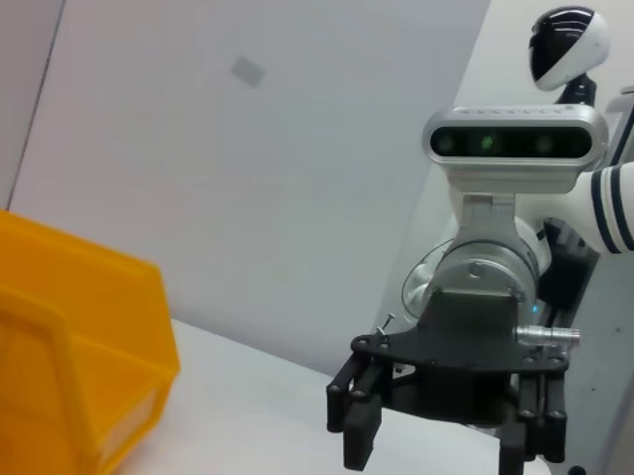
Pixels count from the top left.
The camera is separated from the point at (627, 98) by 7ft.
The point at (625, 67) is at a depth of 8ft.
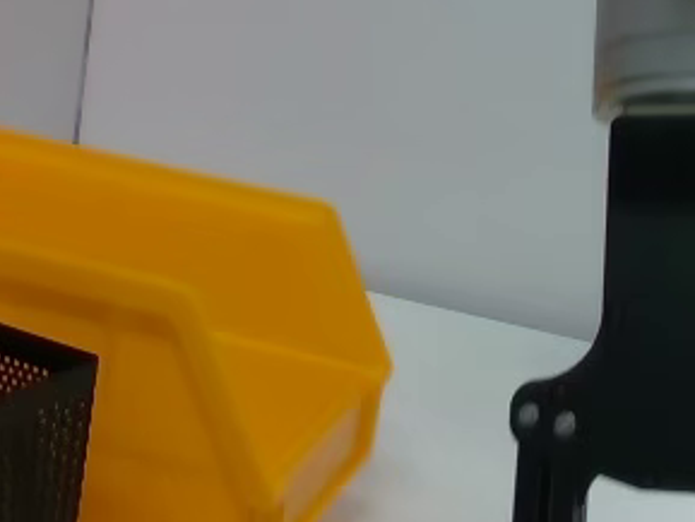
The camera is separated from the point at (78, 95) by 3ft.
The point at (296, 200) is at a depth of 2ft.
